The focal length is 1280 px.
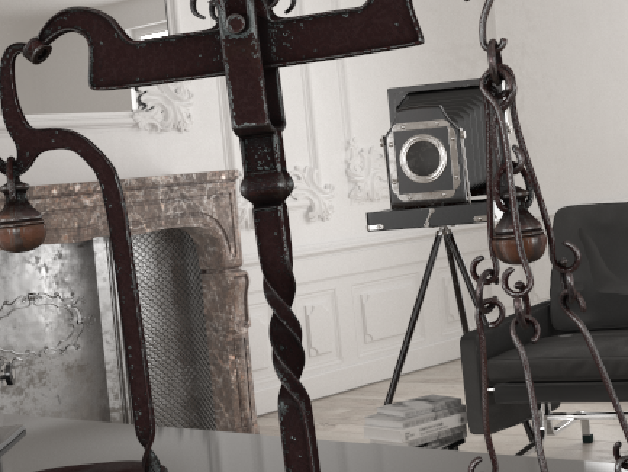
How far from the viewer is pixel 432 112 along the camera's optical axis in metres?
4.98

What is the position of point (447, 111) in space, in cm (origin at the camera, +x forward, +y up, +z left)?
(517, 51, -54)

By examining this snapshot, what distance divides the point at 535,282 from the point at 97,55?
24.8ft

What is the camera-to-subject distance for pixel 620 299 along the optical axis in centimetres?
479

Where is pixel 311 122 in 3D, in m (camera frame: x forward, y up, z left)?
(6.91, 0.61, 0.01)

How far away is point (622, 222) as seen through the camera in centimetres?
488

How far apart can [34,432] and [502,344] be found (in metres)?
3.03

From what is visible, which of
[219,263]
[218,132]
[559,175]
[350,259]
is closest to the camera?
[219,263]

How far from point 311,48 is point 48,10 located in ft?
16.8

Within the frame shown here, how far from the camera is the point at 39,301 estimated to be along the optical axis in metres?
5.86

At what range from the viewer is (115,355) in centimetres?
609

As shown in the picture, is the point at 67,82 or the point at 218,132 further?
the point at 218,132

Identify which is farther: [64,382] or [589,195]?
[589,195]

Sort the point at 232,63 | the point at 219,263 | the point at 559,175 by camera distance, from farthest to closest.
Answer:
the point at 559,175 > the point at 219,263 > the point at 232,63

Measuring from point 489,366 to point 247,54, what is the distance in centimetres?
355

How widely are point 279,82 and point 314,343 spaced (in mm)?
5976

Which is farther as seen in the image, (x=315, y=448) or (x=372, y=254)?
(x=372, y=254)

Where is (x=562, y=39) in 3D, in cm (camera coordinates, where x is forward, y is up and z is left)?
(868, 135, -170)

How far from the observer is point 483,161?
205 inches

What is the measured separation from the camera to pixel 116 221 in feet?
3.12

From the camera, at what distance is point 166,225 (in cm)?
563

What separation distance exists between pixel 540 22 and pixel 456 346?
7.71 ft

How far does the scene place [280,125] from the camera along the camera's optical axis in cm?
92
